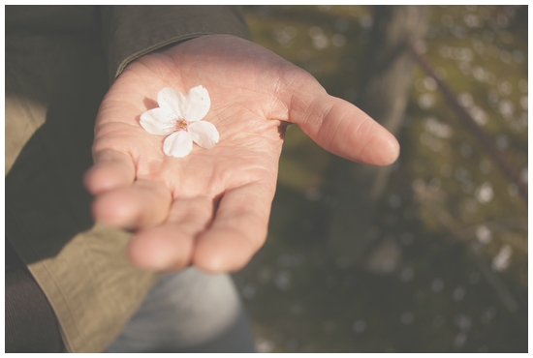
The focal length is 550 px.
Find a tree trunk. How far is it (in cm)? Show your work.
Pixel: (387, 112)
Edges: (350, 263), (400, 6)
Apparent span = √((400 − 350)² + (263 − 6)²) = 262 px
Physical span ≈ 90.0 cm
Distance from the camera = focal length × physical span / apparent span = 550 × 90.0 / 262 = 188.9 cm
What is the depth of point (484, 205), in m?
2.264
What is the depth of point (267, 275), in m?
2.322
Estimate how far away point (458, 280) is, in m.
2.061
